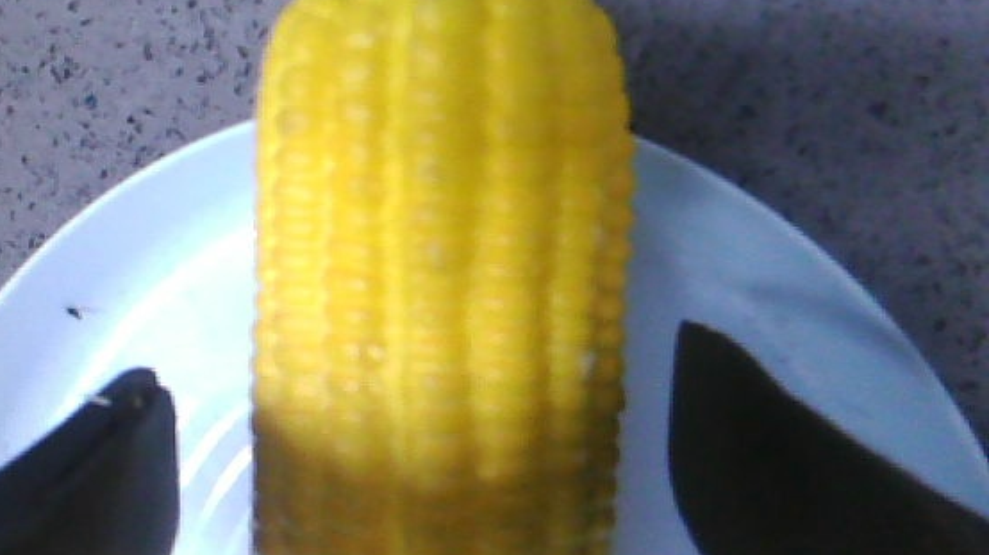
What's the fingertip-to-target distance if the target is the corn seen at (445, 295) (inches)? 1.1
